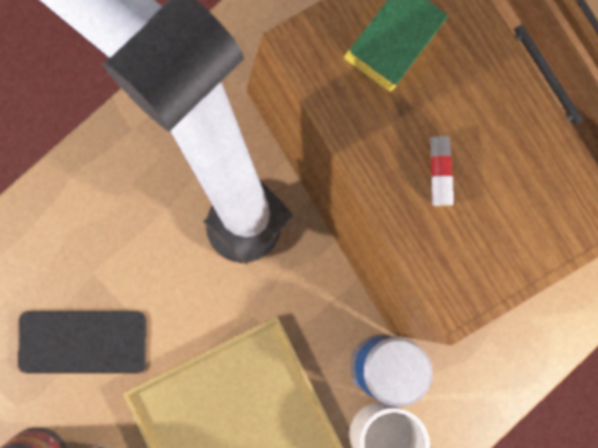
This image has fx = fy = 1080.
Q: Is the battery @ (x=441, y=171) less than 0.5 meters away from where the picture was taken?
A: no
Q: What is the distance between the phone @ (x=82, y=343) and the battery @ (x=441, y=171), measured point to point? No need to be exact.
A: 0.5 meters
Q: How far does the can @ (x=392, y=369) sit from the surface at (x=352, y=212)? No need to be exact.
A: 0.2 meters
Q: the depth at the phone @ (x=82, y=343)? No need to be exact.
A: 1.3 meters
